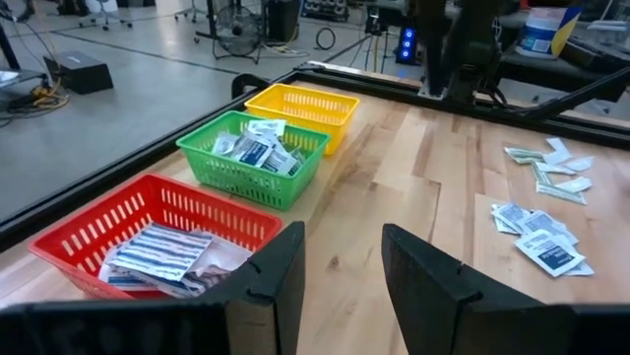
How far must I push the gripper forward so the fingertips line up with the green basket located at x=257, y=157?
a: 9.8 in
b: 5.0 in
a: 9.8 in
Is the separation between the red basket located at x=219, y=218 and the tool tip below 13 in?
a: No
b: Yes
b: Yes
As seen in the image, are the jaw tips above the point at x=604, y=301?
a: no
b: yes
b: yes
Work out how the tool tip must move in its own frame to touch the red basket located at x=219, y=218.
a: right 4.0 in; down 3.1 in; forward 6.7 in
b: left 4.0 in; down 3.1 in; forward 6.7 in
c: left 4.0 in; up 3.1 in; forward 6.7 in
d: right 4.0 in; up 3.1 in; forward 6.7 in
b: left 4.0 in; down 3.1 in; forward 6.7 in
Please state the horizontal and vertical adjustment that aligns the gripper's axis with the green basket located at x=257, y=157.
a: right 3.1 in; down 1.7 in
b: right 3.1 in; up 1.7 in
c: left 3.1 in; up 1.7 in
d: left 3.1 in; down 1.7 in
d: left 3.1 in; down 1.7 in
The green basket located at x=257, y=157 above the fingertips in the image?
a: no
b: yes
b: yes
